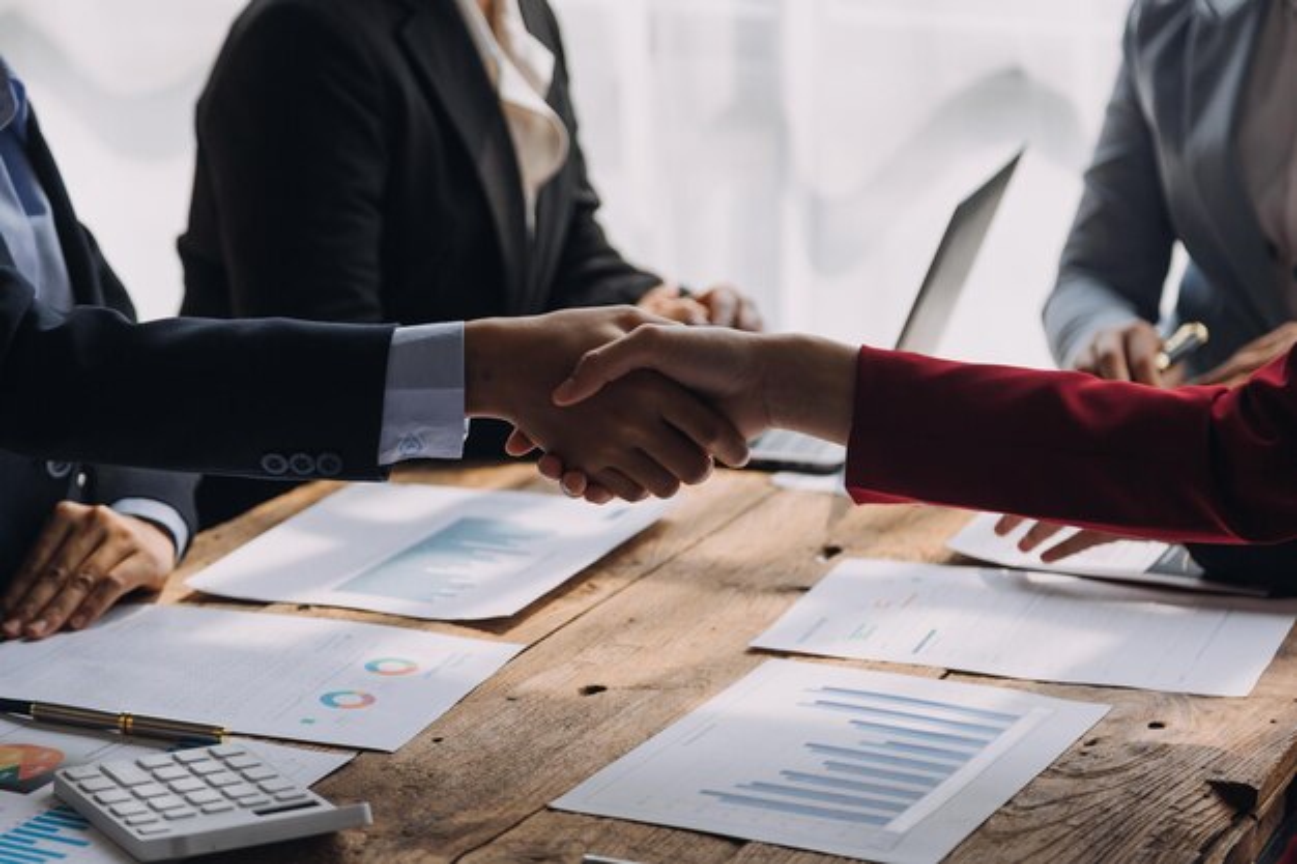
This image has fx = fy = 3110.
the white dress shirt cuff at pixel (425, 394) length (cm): 8
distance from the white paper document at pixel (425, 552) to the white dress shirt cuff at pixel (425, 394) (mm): 193
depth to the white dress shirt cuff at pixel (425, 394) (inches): 76
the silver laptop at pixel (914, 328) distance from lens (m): 2.12
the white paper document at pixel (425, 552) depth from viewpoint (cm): 210
